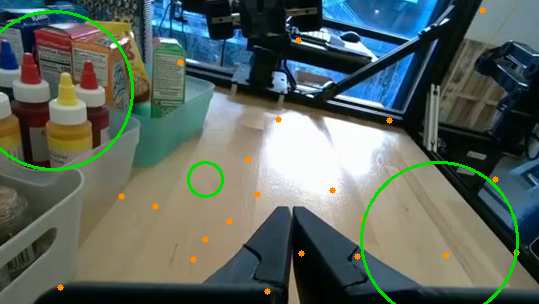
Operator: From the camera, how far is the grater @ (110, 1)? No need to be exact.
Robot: 52 centimetres.
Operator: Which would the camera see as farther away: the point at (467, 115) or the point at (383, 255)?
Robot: The point at (467, 115).
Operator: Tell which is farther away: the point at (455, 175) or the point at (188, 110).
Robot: The point at (455, 175).
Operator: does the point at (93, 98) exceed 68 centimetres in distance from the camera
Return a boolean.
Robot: False
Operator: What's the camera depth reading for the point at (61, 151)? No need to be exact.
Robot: 27 centimetres.
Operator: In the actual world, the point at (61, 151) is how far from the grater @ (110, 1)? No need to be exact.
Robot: 36 centimetres.
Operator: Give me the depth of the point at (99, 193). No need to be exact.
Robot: 30 centimetres.
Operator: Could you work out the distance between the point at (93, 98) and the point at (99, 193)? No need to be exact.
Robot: 9 centimetres.
